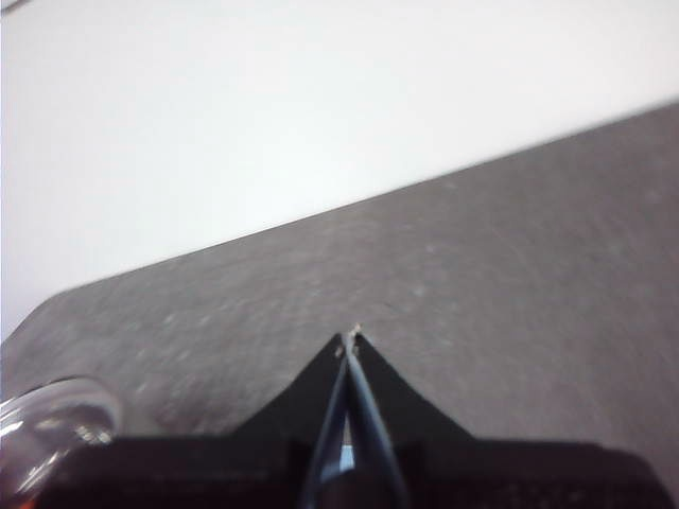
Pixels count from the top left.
Input: Homework: given the wrist camera view, must the robot's hand move up or down to point directly at the lid located at (49, 420)?
Output: down
Input: Along the approach direction, how far must the gripper still advance to reach the lid located at (49, 420), in cm? Number only.
Output: 24.0
Input: Looking at the image, does the lid located at (49, 420) sit to the right of the end effector? (Y/N)
Output: N
